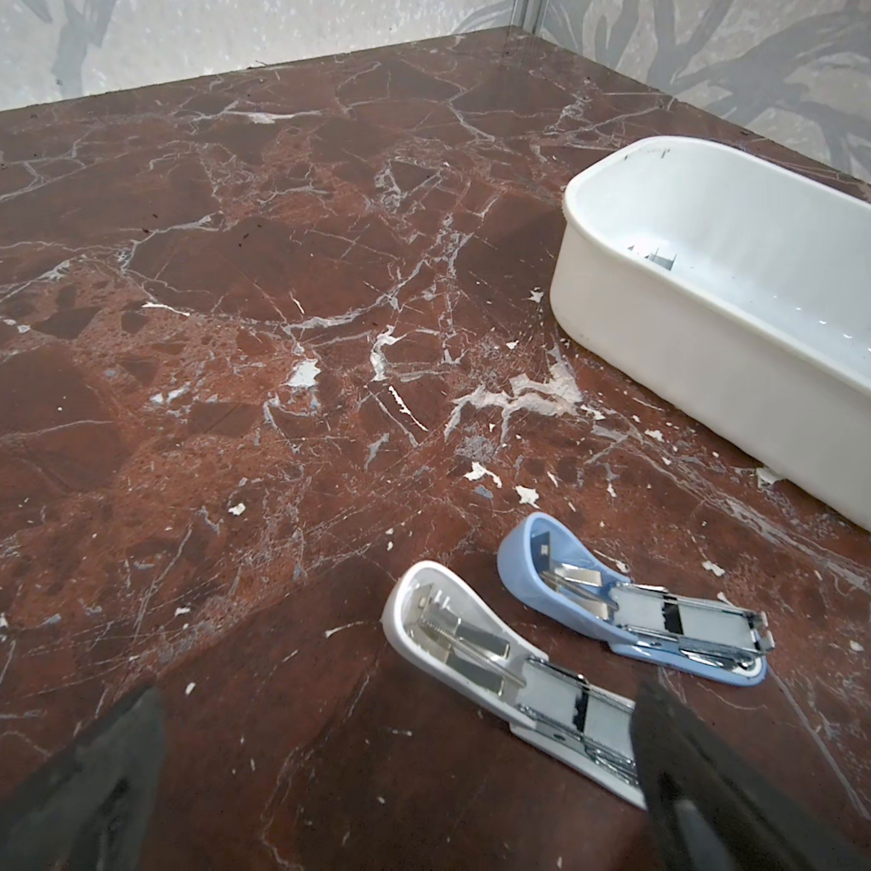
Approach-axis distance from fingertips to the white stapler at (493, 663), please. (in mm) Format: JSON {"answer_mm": 48}
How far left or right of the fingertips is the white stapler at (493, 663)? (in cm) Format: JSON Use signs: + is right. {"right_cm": 3.3}
